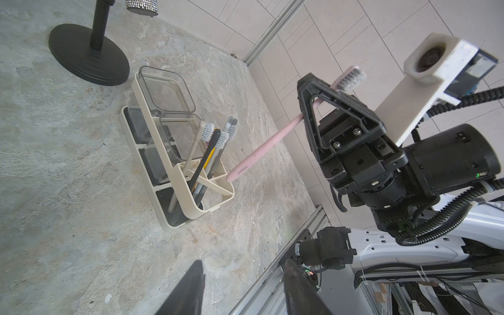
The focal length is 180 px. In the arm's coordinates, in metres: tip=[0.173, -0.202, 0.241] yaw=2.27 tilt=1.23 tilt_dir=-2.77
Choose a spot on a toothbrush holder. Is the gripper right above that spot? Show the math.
Toothbrush holder: pixel (188, 196)
Spot straight below the gripper: (127, 288)
Gap right in the image ~ 0.015 m
Gap up in the image ~ 0.094 m
Image right, in the arm's axes = (cos(yaw), sin(yaw)) = (cos(2.27), sin(2.27)) = (-0.644, 0.765)
Image up, in the arm's axes = (-sin(yaw), cos(yaw)) = (-0.765, -0.644)
Move = gap right * image right + gap up * image up = 0.015 * (-0.644, 0.765) + 0.094 * (-0.765, -0.644) = (-0.082, -0.049) m
Target = tip + move = (0.173, -0.202) + (-0.082, -0.049) = (0.091, -0.251) m
Length of the move = sqrt((-0.082)**2 + (-0.049)**2) = 0.096 m
Lined up (within 0.02 m)? 0.096 >= 0.02, so no
